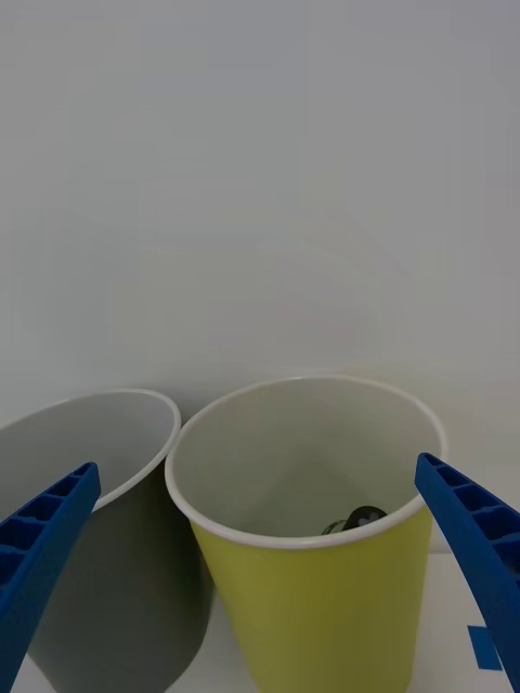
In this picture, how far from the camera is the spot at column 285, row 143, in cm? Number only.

34.9

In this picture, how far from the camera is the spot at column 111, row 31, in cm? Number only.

33.7

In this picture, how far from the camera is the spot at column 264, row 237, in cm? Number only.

37.4

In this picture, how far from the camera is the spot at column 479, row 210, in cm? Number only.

34.2

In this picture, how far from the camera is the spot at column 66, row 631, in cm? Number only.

32.8

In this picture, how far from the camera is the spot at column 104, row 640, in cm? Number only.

34.0

